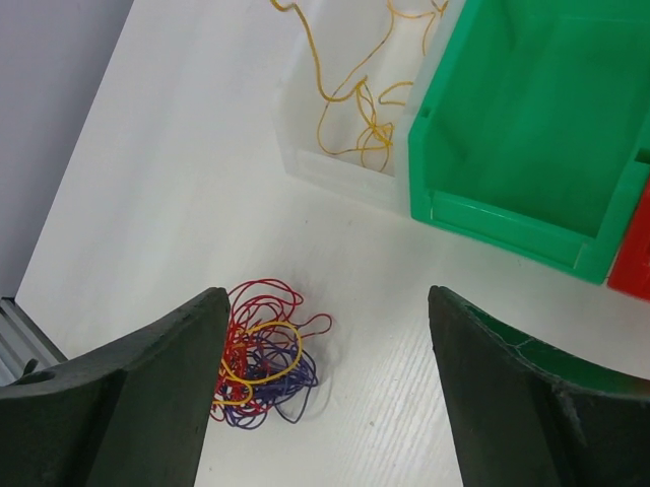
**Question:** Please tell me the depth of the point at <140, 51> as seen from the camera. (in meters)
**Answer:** About 0.582 m.

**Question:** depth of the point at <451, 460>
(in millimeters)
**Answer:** Somewhere near 284 mm.

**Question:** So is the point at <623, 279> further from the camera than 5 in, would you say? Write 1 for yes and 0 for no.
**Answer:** 1

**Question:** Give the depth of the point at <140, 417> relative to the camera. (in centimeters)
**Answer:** Roughly 8.2 cm from the viewpoint.

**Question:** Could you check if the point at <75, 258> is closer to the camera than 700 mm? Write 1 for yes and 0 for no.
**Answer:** 1

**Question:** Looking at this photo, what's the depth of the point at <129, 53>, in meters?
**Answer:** Roughly 0.596 m from the viewpoint.

